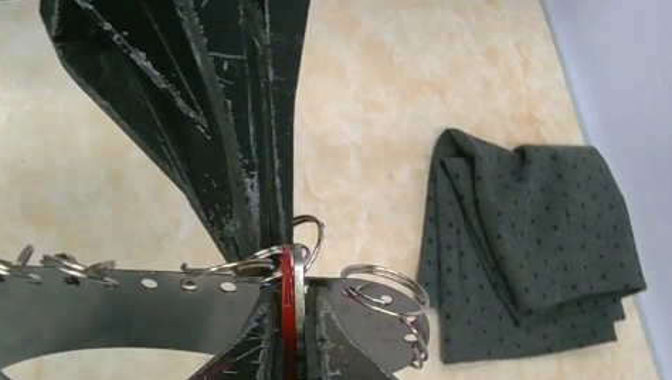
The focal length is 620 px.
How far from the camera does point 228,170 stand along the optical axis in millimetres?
140

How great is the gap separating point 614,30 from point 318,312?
0.739 m

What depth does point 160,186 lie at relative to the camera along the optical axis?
478 millimetres

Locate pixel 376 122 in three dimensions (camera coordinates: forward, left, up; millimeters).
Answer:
(604, -39, 65)

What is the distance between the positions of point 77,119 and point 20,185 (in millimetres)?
66

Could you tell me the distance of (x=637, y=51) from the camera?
2.382ft

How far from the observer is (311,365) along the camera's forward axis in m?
0.096

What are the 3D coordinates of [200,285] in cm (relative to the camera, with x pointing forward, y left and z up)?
(15.3, 3.4, -2.4)

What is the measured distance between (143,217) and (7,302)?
319 mm

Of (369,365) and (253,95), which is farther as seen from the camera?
(253,95)

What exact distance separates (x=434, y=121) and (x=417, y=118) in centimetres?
2.2

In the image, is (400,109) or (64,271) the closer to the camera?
(64,271)

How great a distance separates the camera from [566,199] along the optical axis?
63.0 cm

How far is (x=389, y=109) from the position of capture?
2.023 ft

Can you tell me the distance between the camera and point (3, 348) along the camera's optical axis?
158mm

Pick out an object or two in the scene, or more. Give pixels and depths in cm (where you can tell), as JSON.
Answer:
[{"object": "keyring", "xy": [70, 301]}, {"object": "red-headed key", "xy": [289, 328], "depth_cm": 11.6}]

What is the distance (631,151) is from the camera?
74.3cm

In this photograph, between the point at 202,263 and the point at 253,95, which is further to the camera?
the point at 202,263
